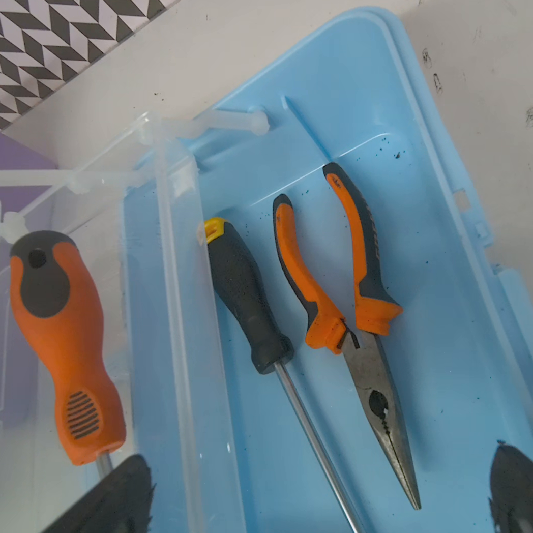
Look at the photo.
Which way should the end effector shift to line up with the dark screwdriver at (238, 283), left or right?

left

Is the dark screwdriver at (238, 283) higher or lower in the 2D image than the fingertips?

higher

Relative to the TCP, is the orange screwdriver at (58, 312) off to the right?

nope

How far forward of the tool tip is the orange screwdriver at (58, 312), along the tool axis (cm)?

approx. 5.5 centimetres

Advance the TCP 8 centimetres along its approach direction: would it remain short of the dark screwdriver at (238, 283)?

yep

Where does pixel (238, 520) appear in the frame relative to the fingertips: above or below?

below

